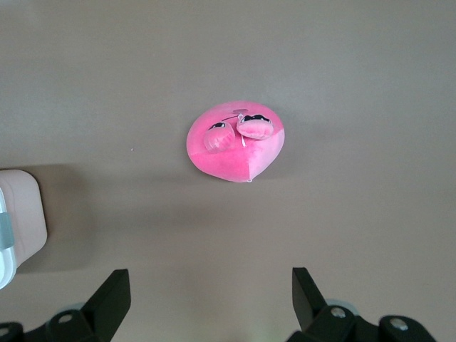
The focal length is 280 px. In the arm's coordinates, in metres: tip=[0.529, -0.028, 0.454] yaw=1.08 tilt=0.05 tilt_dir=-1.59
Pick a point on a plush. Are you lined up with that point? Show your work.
Plush: pixel (235, 140)
Going straight down, the gripper lands at: (230, 178)
Error right in the image ≈ 0.011 m
Error up in the image ≈ 0.071 m
Image right, in the arm's axes = (cos(yaw), sin(yaw)) = (cos(1.08), sin(1.08)) = (0.471, 0.882)
Image up, in the arm's axes = (-sin(yaw), cos(yaw)) = (-0.882, 0.471)
Move = error right · image right + error up · image up = 0.011 · (0.471, 0.882) + 0.071 · (-0.882, 0.471) = (-0.057, 0.043) m
Target = tip + move = (0.529, -0.028) + (-0.057, 0.043) = (0.472, 0.015) m
Distance to move = √((-0.057)² + 0.043²) = 0.071 m
Lined up (within 0.02 m)? 0.071 ≥ 0.02, so no
